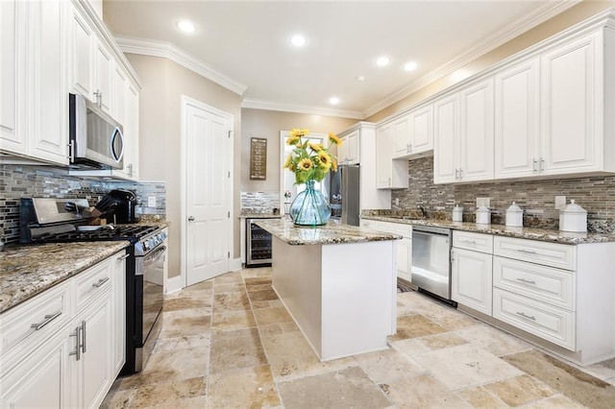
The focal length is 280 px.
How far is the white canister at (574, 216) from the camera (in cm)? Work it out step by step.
Endpoints: (573, 199), (573, 232)
Real size ≈ 26.4 cm
Size in pixels = 232 − 199 = 33 px
Distance from the camera = focal length × real size ÷ size in pixels = 280 × 26.4 ÷ 33 = 224.0 cm
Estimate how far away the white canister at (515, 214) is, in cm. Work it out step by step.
Endpoints: (514, 201), (514, 227)
Real size ≈ 25.0 cm
Size in pixels = 227 − 201 = 26 px
Distance from the camera = focal length × real size ÷ size in pixels = 280 × 25.0 ÷ 26 = 269.2 cm
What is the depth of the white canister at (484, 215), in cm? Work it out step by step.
Endpoints: (484, 205), (484, 224)
Real size ≈ 21.0 cm
Size in pixels = 224 − 205 = 19 px
Distance from the camera = focal length × real size ÷ size in pixels = 280 × 21.0 ÷ 19 = 309.5 cm
